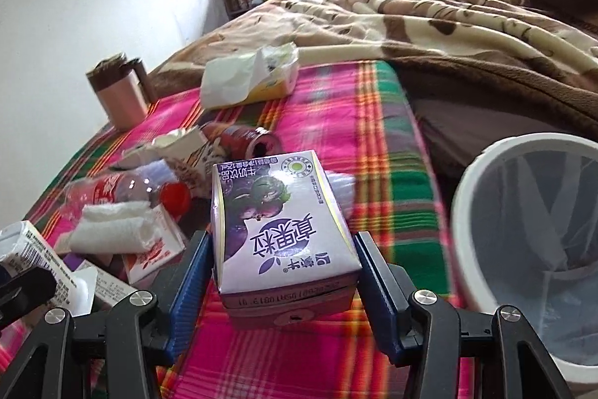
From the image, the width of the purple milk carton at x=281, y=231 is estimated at 5.0 cm.
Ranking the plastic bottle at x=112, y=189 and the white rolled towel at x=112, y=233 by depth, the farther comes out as the plastic bottle.
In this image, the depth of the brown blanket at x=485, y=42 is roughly 51.0 cm.
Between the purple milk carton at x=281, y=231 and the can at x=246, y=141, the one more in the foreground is the purple milk carton.
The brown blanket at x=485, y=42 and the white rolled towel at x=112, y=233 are 71.9 cm apart.
